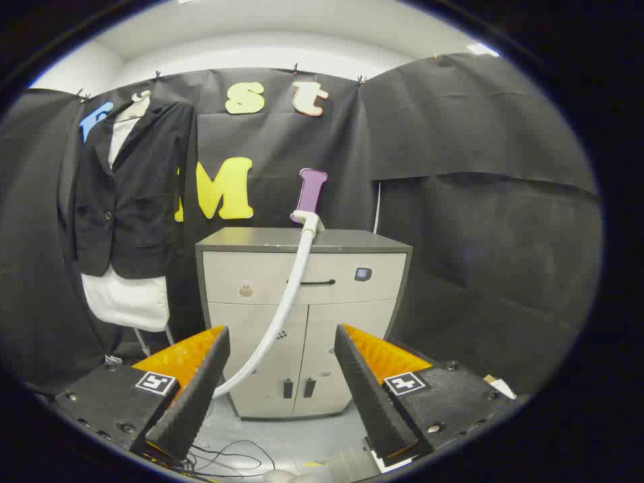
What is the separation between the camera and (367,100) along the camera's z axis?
859 mm

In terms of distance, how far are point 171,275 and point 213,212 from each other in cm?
44.6

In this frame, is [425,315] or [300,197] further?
[300,197]

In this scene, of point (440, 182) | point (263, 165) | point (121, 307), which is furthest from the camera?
point (263, 165)

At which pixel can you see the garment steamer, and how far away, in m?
(308, 223), 0.525 m

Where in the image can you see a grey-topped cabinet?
(304, 322)

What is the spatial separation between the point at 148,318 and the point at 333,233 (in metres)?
0.634

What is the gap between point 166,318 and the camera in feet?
1.367

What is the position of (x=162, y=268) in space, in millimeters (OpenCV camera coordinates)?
(-385, 77, 420)

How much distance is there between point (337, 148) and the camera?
934 mm

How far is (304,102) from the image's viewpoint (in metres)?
0.819

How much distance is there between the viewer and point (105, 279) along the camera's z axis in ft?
1.174

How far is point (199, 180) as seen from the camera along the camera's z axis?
0.786 meters

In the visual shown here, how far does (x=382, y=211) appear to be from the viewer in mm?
990

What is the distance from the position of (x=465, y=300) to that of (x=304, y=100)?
1.174m

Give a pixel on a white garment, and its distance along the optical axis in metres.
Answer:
[126,298], 0.376 metres

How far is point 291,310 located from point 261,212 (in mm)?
571

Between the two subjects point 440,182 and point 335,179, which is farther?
point 335,179

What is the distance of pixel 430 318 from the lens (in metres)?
0.758

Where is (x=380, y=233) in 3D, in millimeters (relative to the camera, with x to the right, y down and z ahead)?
(283, -42, 1012)

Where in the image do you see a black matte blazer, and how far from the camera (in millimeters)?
(133, 195), 386 millimeters
